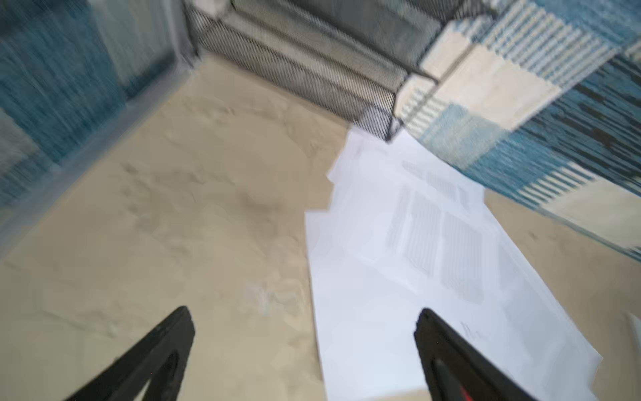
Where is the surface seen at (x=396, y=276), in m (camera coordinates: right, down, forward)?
(0.127, 0.113, 0.328)

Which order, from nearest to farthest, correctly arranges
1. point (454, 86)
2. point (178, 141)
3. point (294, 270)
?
point (294, 270) < point (178, 141) < point (454, 86)

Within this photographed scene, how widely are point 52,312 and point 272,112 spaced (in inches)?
14.36

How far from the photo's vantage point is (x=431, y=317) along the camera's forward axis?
0.283 ft

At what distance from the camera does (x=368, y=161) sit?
42.6 cm

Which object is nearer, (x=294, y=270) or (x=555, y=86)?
(x=294, y=270)

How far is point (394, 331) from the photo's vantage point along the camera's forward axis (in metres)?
0.29

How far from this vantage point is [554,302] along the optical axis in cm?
39.2

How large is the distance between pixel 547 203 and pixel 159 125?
0.81 m

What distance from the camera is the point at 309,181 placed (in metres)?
0.36

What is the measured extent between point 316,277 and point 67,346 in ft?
0.81

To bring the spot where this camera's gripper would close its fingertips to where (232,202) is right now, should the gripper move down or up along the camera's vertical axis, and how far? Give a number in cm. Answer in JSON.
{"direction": "up", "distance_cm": 4.1}

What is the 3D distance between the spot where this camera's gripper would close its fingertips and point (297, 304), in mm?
193

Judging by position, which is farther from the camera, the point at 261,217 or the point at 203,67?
the point at 203,67

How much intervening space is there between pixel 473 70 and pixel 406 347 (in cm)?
41.4

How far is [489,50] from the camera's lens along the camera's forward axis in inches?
13.71

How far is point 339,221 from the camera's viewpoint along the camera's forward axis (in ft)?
1.13

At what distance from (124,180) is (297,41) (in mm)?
330

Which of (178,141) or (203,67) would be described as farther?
(203,67)

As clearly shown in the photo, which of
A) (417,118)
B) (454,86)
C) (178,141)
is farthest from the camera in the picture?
(417,118)

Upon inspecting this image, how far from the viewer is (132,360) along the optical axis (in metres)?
0.06

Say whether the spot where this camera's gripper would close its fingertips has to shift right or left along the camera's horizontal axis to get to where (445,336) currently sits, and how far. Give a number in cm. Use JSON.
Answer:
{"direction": "right", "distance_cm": 4.8}

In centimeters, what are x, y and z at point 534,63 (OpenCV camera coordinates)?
(34.8, -18.9, 34.6)

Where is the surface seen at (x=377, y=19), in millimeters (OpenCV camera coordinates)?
(101, -245, 334)

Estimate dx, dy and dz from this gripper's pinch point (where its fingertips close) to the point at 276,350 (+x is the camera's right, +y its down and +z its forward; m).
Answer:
(-0.036, 0.108, 0.150)

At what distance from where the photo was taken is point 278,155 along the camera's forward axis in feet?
1.22

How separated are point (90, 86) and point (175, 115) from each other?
0.10 m
